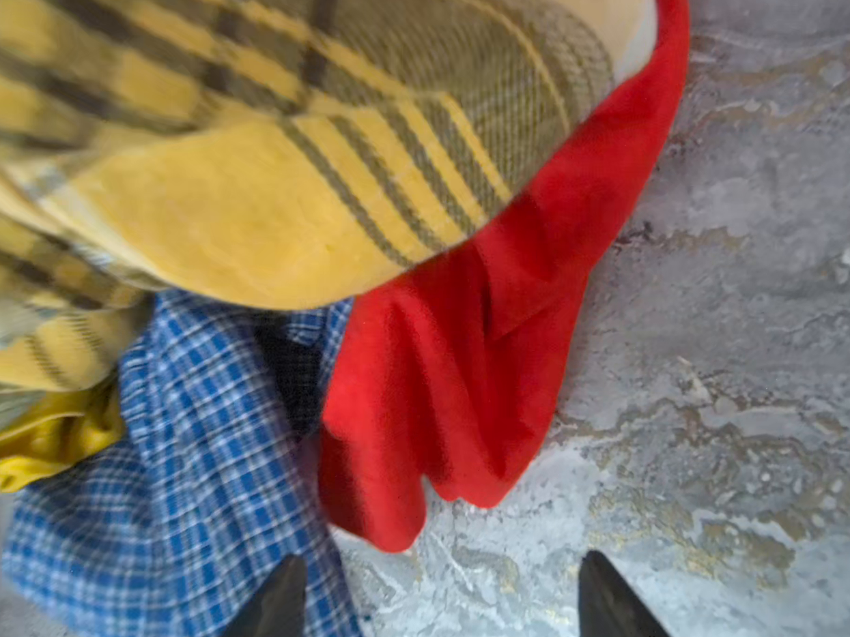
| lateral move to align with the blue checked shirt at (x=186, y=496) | 0.07 m left |
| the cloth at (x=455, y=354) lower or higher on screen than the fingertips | higher |
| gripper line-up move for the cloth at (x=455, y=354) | 0.01 m right, 0.02 m up |
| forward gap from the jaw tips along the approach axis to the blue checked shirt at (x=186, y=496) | 0.03 m |
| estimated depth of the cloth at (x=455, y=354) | 0.13 m |
